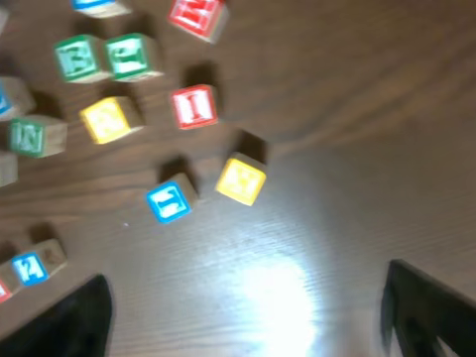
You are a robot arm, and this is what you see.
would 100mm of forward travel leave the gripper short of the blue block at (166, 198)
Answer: yep
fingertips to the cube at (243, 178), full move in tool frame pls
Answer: right by 3mm; down by 38mm; forward by 166mm
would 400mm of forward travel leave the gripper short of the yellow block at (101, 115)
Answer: nope
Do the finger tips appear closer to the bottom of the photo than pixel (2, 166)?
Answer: yep
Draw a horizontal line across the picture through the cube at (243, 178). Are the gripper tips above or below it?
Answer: below
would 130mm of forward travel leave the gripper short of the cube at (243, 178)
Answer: yep
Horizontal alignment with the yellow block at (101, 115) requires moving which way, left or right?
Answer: left
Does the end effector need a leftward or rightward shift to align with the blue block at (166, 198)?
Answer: left
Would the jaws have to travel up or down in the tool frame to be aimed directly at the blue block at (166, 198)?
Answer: down
